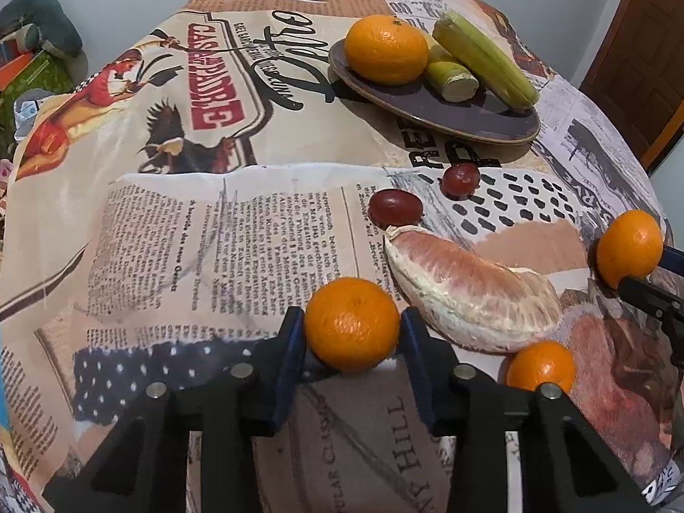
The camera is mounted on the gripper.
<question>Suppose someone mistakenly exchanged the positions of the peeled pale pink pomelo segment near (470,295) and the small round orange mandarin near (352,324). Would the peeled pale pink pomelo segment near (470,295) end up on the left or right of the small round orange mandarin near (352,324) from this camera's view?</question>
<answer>left</answer>
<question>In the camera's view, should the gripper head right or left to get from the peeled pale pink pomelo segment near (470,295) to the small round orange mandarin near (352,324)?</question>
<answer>left</answer>
